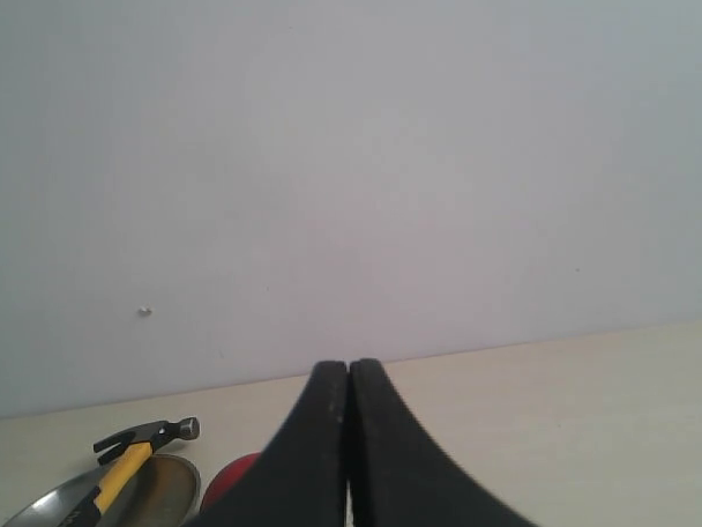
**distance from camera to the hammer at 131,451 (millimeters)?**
583 mm.

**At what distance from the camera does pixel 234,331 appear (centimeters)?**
75.3 cm.

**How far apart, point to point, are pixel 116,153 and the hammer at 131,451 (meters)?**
0.344 m.

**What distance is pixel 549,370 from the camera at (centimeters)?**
62.0 cm.

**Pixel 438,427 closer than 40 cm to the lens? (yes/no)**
No.

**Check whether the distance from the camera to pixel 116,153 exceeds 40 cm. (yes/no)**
Yes.

